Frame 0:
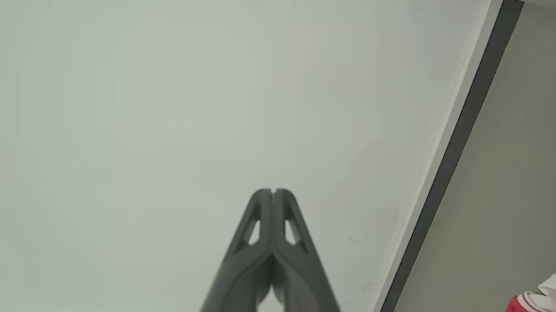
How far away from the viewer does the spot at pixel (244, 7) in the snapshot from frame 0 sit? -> 606 millimetres
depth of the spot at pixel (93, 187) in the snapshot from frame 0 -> 757 millimetres
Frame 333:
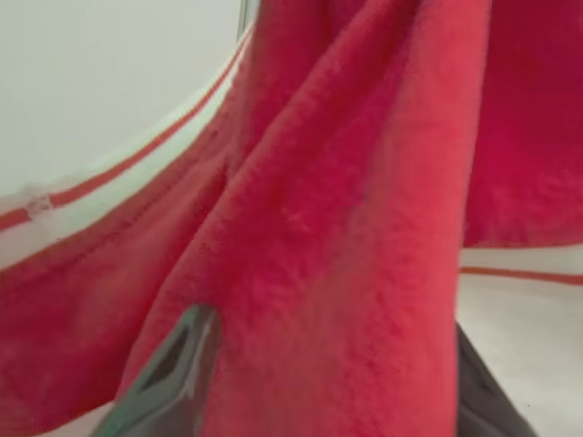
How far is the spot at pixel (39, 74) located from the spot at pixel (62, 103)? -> 41 millimetres
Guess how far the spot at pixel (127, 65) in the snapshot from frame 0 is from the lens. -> 638 millimetres
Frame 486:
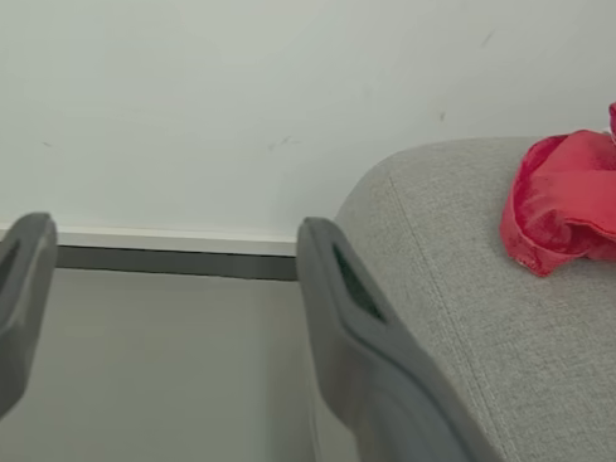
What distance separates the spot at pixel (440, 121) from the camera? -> 760 millimetres
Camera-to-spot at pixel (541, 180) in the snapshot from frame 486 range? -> 389 millimetres
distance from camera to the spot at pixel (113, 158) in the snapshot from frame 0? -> 727 millimetres
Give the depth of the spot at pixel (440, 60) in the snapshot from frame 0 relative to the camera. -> 674 millimetres
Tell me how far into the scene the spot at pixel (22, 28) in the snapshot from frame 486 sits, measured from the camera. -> 646 millimetres
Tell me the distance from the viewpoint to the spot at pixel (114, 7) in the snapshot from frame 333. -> 626 millimetres
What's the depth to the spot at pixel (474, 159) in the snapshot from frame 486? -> 472 millimetres
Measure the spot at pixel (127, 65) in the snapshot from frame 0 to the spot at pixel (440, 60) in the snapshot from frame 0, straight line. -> 588 millimetres
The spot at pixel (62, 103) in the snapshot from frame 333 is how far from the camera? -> 634 millimetres
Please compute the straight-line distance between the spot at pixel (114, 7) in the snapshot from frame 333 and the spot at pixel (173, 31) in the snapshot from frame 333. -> 86 millimetres
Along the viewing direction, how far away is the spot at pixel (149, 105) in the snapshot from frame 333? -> 714 millimetres
